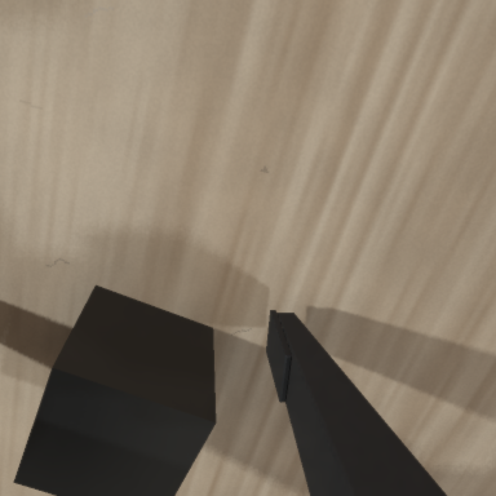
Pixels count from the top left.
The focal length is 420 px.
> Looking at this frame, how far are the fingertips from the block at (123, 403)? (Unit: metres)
0.030 m
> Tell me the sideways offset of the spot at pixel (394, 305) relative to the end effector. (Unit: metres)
0.091 m right
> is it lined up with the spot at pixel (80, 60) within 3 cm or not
No
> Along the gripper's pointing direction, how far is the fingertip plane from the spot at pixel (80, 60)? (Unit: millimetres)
14 mm
